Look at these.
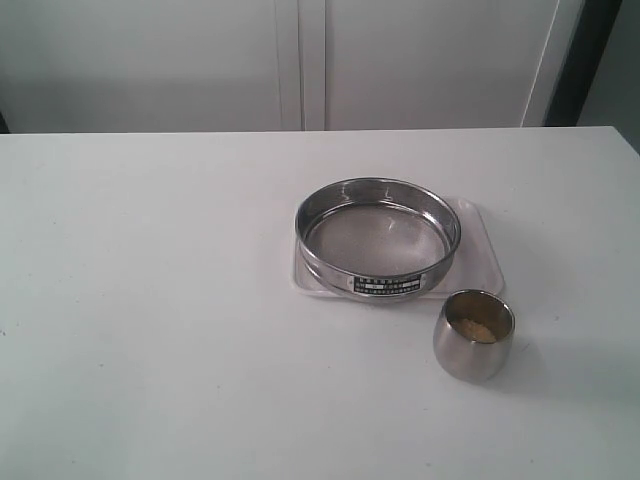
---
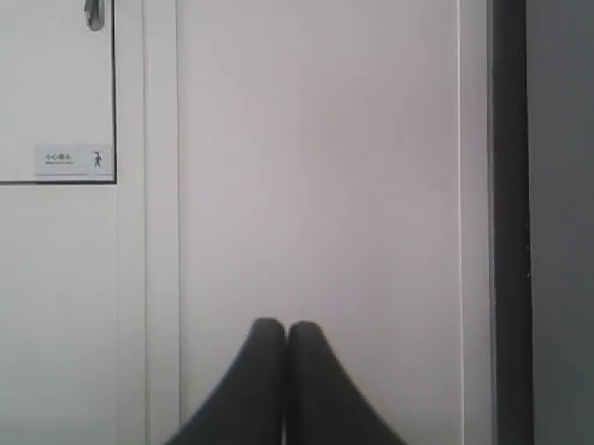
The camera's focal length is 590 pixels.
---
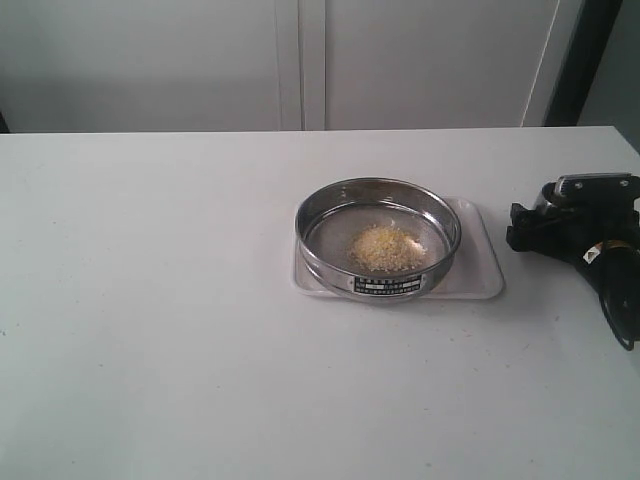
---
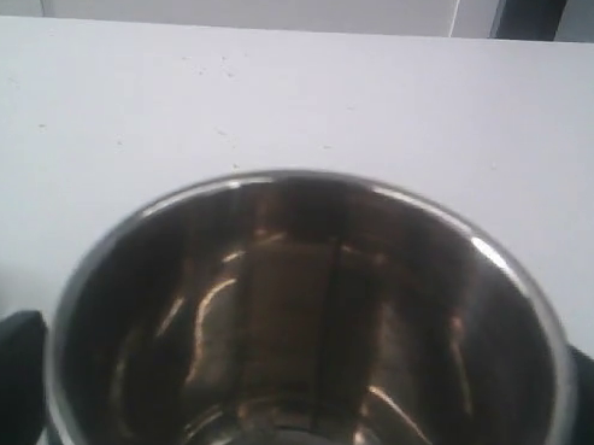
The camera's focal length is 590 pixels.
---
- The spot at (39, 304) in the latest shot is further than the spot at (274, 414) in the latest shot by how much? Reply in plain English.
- The distance from the camera to the spot at (39, 304) in the latest shot exceeds that to the spot at (274, 414) in the latest shot by 3.8 cm.
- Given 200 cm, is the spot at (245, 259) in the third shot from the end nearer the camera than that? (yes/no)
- yes
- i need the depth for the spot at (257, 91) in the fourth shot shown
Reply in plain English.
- The spot at (257, 91) in the fourth shot shown sits 30.5 cm from the camera.
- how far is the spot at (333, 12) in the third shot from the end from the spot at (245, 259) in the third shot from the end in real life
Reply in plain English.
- The distance separating the spot at (245, 259) in the third shot from the end and the spot at (333, 12) in the third shot from the end is roughly 46.2 cm.
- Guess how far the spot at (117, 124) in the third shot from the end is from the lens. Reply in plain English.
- The spot at (117, 124) in the third shot from the end sits 104.4 cm from the camera.
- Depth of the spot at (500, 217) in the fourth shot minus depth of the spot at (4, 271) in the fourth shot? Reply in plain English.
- The additional distance from the camera to the spot at (500, 217) in the fourth shot, beyond the spot at (4, 271) in the fourth shot, is 3.8 cm.
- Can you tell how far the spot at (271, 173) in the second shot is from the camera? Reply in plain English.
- From where the picture was taken, the spot at (271, 173) in the second shot is about 104.6 cm away.
